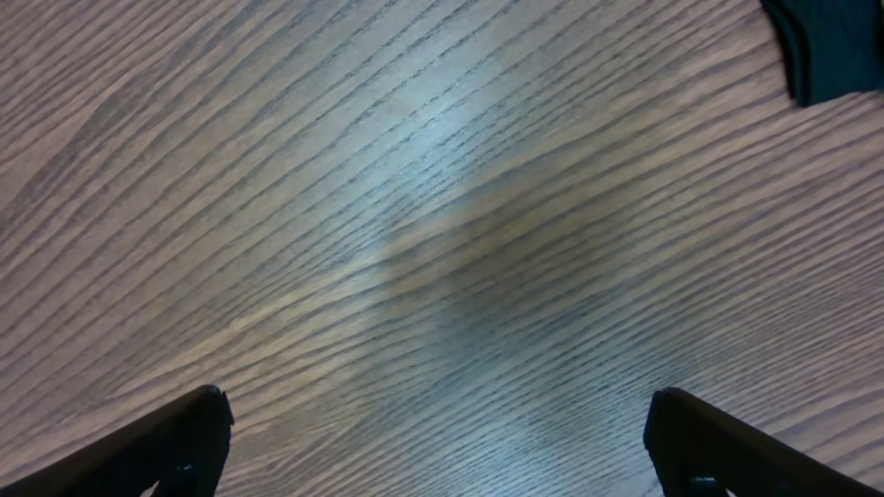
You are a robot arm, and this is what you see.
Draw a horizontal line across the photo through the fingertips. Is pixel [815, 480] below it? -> Yes.
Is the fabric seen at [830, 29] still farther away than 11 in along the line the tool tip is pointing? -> No
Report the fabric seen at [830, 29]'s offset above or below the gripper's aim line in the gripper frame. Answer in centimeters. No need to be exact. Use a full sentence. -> The gripper's vertical error to the fabric seen at [830, 29], expressed in its own frame, is 8 cm up.
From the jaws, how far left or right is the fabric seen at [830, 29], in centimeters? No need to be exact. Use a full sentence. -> The arm's lateral step to align the jaws with the fabric seen at [830, 29] is 15 cm right.
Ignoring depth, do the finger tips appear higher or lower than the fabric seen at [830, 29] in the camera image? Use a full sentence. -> In the camera image, the finger tips appear lower than the fabric seen at [830, 29].
